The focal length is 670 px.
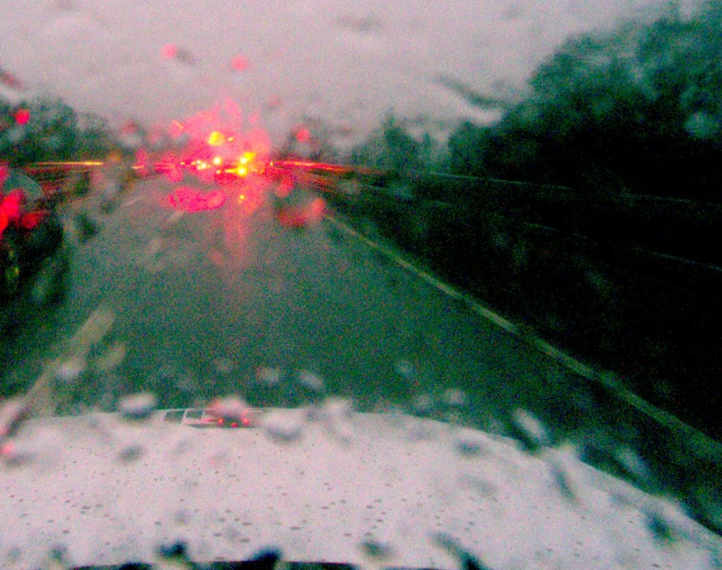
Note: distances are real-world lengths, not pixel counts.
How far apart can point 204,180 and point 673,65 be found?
26.3 metres

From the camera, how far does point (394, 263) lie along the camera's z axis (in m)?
10.0

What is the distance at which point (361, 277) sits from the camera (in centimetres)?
860

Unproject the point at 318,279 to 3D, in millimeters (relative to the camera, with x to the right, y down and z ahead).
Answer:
(-558, -73, 8451)

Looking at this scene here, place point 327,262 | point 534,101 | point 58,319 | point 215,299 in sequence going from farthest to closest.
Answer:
point 534,101
point 327,262
point 215,299
point 58,319

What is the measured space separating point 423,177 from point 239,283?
5549mm

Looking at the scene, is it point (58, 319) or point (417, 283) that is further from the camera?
point (417, 283)

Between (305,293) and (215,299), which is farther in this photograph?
(305,293)

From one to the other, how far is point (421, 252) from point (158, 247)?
4193 mm

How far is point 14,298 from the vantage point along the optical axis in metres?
6.68

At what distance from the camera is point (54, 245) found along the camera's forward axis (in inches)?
318

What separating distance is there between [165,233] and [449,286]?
20.1 feet

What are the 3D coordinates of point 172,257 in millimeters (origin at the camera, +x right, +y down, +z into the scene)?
(-2867, -361, 10017)

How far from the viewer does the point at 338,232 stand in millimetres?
13967

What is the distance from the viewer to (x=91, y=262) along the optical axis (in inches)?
354

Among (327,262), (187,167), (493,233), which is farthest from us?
(187,167)

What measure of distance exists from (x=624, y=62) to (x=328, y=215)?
722 cm

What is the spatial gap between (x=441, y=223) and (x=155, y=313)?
646 cm

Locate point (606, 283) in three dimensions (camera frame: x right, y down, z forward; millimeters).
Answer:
(2640, -85, 8444)

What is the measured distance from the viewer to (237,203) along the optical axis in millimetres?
34629

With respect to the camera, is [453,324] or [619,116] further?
[619,116]

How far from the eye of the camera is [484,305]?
7368mm

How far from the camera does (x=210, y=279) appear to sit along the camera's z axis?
325 inches
